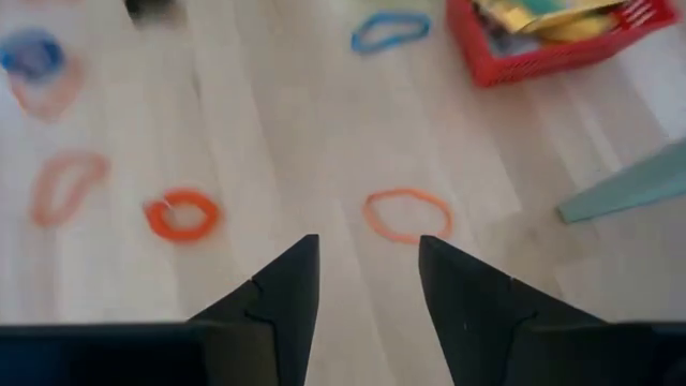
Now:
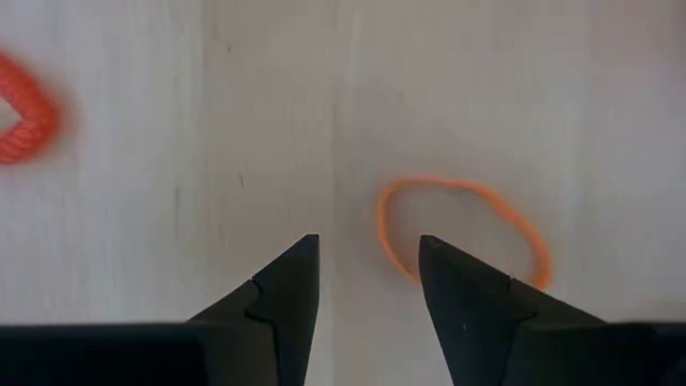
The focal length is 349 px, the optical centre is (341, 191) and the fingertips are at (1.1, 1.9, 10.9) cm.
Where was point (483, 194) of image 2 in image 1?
[411, 191]
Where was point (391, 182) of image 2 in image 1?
[366, 196]
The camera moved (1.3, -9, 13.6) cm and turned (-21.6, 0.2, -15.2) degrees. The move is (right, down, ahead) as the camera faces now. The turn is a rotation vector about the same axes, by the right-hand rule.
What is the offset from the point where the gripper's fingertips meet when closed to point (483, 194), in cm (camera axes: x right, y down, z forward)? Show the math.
Match in image 1: (411, 191)
Lens distortion: small
With the camera's turn undone = (411, 191) rotated by (21.6, -0.2, 15.2) degrees = (430, 75)
Parallax in y = 75 − 194 = -119 px
Pixels from centre = 75 − 191 = -116 px
Depth = (focal length × move down − pixels from centre × move ahead) / parallax = (349 × (-9) − (-116) × 13.6) / (-119) = (-3141 − (-1577.6)) / (-119) = -1563.4 / (-119) = 13.1 cm
Right of the camera = (x − centre x) × depth / focal length = (483 − 341) × 13.1 / 349 = 5.3 cm
Down from the camera = (y − centre y) × depth / focal length = (194 − 191) × 13.1 / 349 = 0.1 cm
From the fingertips = (right, down, depth) − fingertips = (5.3, 0.1, 13.1) − (1.1, 1.9, 10.9) = (4.2, -1.8, 2.2) cm
Between the fingers? no
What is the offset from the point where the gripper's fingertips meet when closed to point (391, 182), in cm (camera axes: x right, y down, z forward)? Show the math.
Match in image 1: (366, 196)
Lens distortion: small
With the camera's turn undone = (366, 196) rotated by (21.6, -0.2, 15.2) degrees = (382, 67)
Parallax in y = 67 − 182 = -115 px
Pixels from centre = 67 − 191 = -124 px
Depth = (focal length × move down − pixels from centre × move ahead) / parallax = (349 × (-9) − (-124) × 13.6) / (-115) = (-3141 − (-1686.4)) / (-115) = -1454.6 / (-115) = 12.6 cm
Right of the camera = (x − centre x) × depth / focal length = (391 − 341) × 12.6 / 349 = 1.8 cm
Down from the camera = (y − centre y) × depth / focal length = (182 − 191) × 12.6 / 349 = -0.3 cm
From the fingertips = (right, down, depth) − fingertips = (1.8, -0.3, 12.6) − (1.1, 1.9, 10.9) = (0.7, -2.2, 1.7) cm
Between the fingers? no
